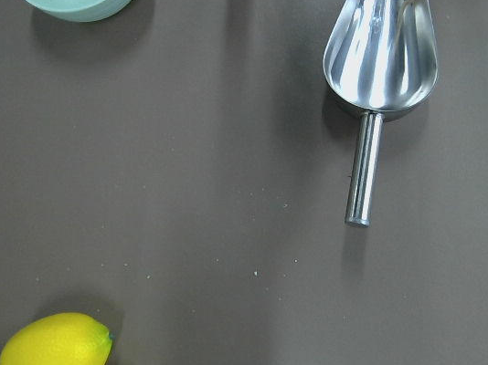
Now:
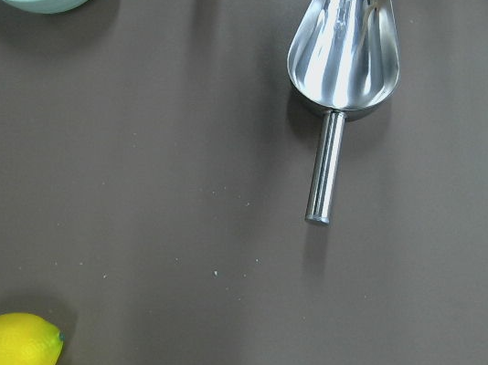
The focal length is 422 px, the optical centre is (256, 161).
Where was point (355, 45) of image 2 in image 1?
[391, 43]
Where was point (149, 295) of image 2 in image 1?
[192, 295]
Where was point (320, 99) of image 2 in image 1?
[357, 99]
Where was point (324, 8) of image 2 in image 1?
[359, 6]
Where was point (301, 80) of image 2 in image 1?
[337, 81]
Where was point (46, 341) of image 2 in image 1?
[97, 340]
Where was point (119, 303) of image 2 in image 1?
[163, 303]
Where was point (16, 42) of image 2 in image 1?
[57, 51]
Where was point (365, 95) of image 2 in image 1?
[402, 94]
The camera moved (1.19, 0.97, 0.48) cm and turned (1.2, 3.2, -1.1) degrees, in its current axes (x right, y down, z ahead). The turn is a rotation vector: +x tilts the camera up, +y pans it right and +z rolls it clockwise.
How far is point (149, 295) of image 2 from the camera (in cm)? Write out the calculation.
Same point in image 1: (192, 295)
Lens distortion: small
Corrected for the turn = (192, 295) rotated by (-1.2, -3.2, 1.1) degrees = (164, 305)
Parallax in x = 164 - 149 = 15 px
Pixels from centre = 164 - 256 = -92 px
Depth = (focal length · move right - pixels from centre · move ahead) / parallax = (422 · 1.19 - (-92) · 0.48) / 15 = (502.18 - (-44.16)) / 15 = 546.34 / 15 = 36.4 cm
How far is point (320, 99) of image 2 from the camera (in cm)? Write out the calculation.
Same point in image 1: (357, 99)
Lens distortion: small
Corrected for the turn = (357, 99) rotated by (-1.2, -3.2, 1.1) degrees = (333, 110)
Parallax in x = 333 - 320 = 13 px
Pixels from centre = 333 - 256 = 77 px
Depth = (focal length · move right - pixels from centre · move ahead) / parallax = (422 · 1.19 - 77 · 0.48) / 13 = (502.18 - 36.96) / 13 = 465.22 / 13 = 35.8 cm
